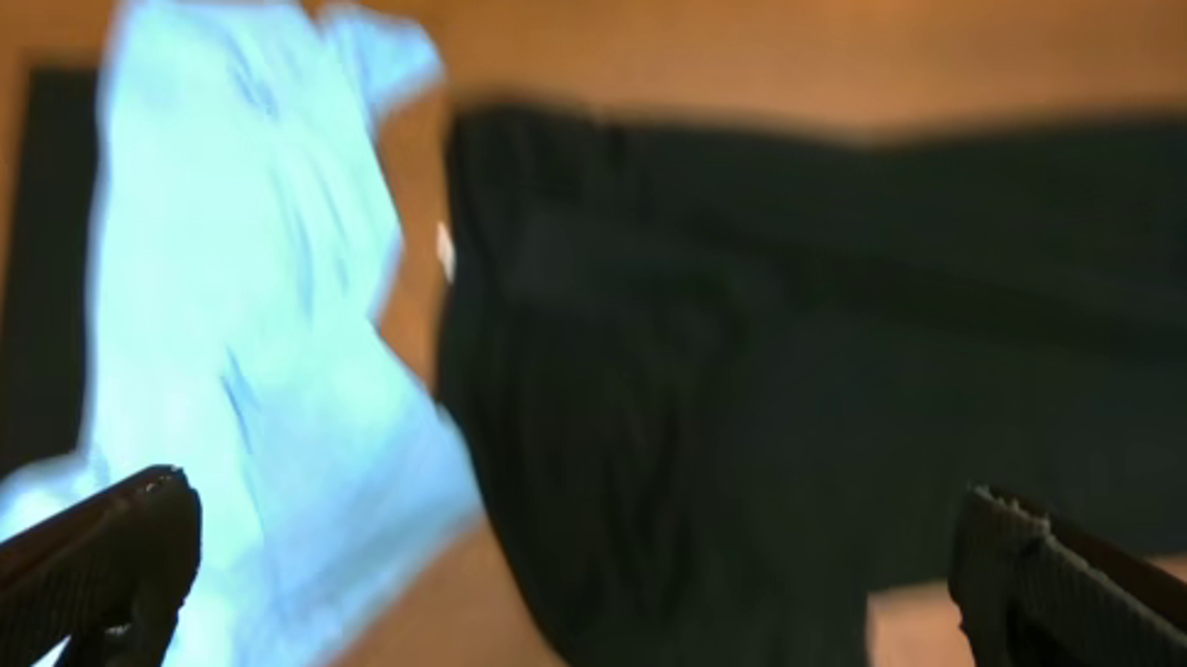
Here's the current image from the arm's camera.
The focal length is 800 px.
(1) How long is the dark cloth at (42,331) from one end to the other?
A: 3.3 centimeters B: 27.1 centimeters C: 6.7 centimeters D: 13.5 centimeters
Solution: B
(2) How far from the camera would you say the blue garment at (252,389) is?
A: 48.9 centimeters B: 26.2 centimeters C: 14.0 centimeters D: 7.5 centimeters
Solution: A
